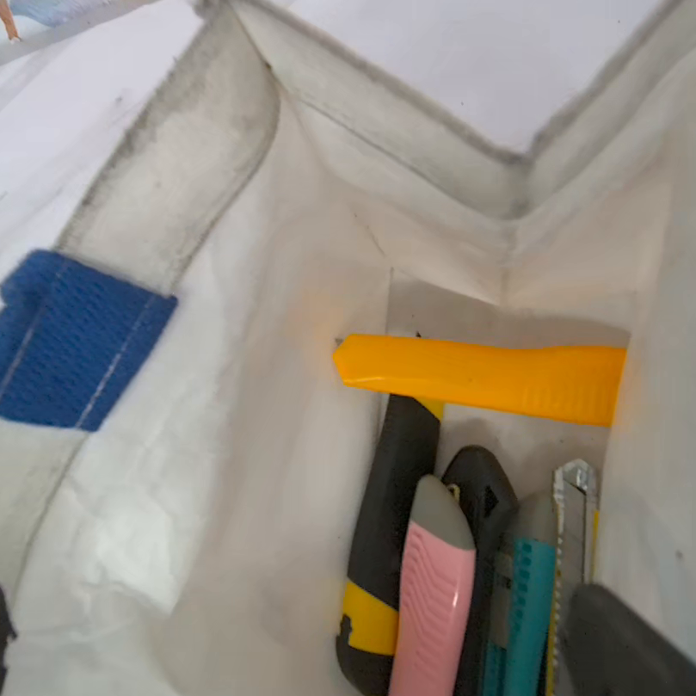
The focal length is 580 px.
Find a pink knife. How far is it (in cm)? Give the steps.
Position in the image: (436, 570)
Edge pixels: (395, 652), (458, 659)
Span in pixels = sqrt((458 - 395)^2 + (659 - 652)^2) = 63 px
True span ≈ 2.8 cm
Distance from the camera = focal length * true span / span in pixels = 580 * 2.8 / 63 = 25.8 cm
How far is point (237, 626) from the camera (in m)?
0.209
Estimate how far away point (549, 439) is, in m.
0.280
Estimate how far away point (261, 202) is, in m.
0.148
